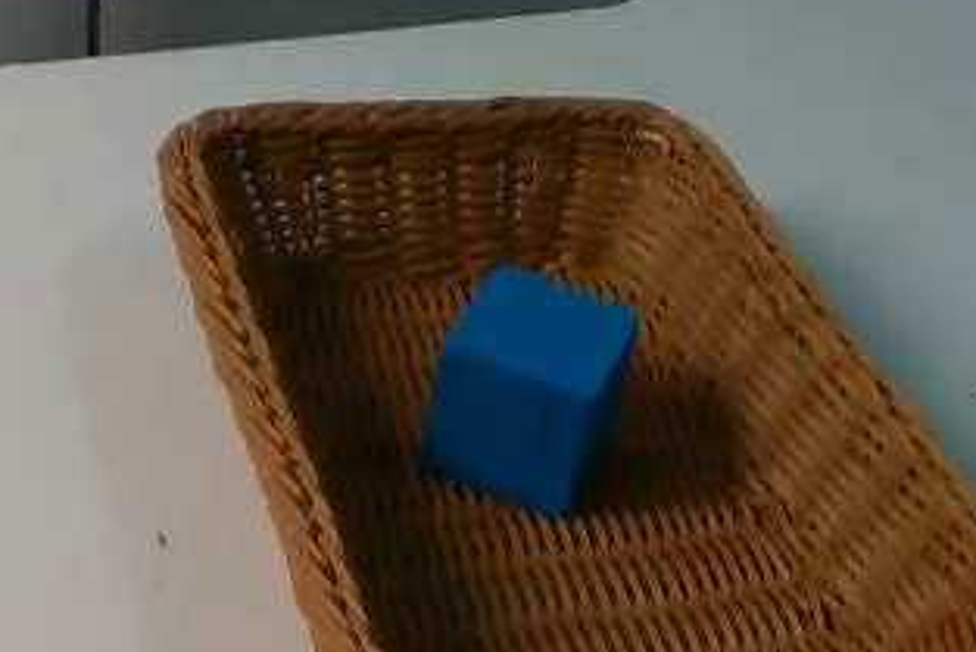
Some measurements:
depth of the blue cube at [528, 382]
(Unit: inches)
22.1 inches
depth of the basket at [587, 463]
(Unit: inches)
22.9 inches
teleop here, will the blue cube at [528, 382] fit between the pads at 3 inches open? Answer yes or no.
Yes
